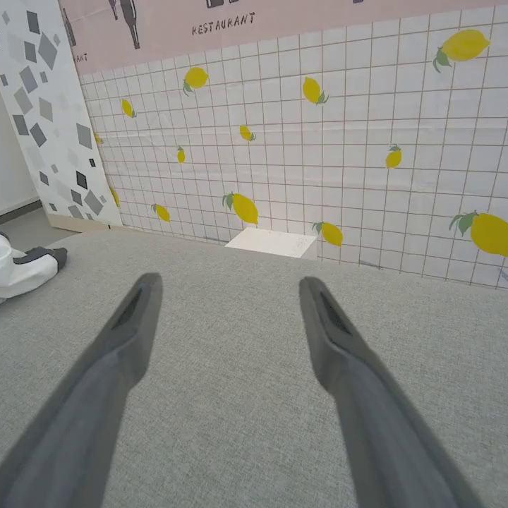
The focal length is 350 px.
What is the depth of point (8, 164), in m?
1.891
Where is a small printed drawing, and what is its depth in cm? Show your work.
Position in the image: (491, 230)
Edge pixels: (476, 245), (491, 214)
Apparent size = sqrt((491 - 476)^2 + (245 - 214)^2) = 34 px
Real size ≈ 6.9 cm
Depth = focal length * real size / apparent size = 350 * 6.9 / 34 = 71.0 cm
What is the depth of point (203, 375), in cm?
25.7
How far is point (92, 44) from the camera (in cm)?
104.7
